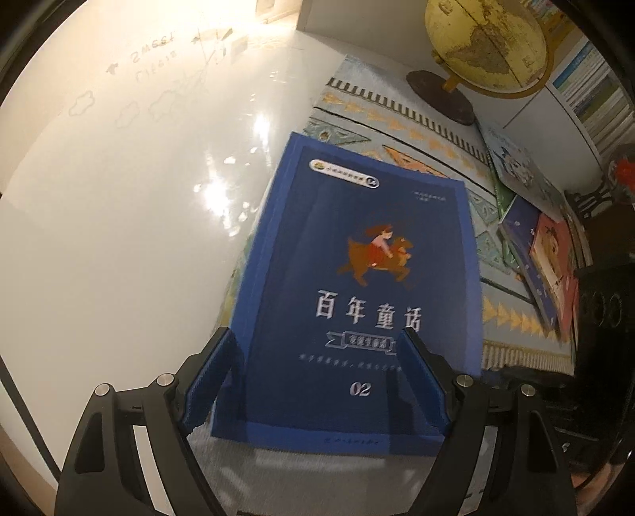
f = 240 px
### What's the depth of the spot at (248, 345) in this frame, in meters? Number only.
0.126

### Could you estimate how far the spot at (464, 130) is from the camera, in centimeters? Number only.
28.3

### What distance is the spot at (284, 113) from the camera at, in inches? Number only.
8.0

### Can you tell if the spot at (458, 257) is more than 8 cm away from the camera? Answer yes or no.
yes

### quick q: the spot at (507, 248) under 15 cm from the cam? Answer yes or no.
no

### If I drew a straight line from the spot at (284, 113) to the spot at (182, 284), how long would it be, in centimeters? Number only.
18.1

